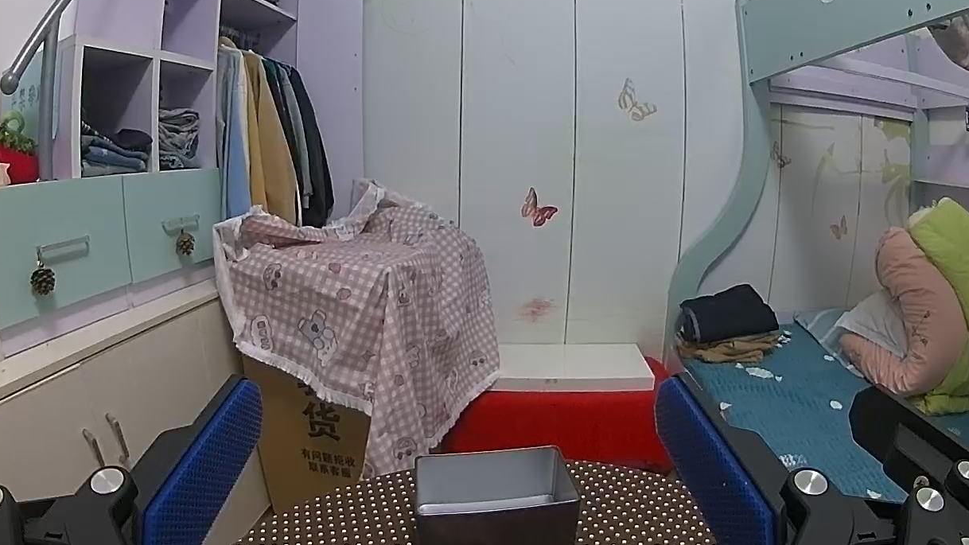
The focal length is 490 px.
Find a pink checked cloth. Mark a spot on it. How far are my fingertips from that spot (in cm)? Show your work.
Where the fingertips would meet: at (461, 369), depth ≈ 13.1 cm
Pink checked cloth: at (374, 305), depth ≈ 102.6 cm
Forward = object depth - fingertip depth = 102.6 - 13.1 = 89.5 cm
Right of the fingertips ≈ -18.6 cm
Down from the fingertips ≈ 10.1 cm
Straight-line distance = √(forward² + right² + down²) = √(89.5² + (-18.6)² + 10.1²) = 92.0 cm
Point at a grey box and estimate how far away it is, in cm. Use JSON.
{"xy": [476, 521], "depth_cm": 36.8}
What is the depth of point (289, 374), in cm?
107.8
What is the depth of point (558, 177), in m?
1.698
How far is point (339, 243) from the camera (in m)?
1.381
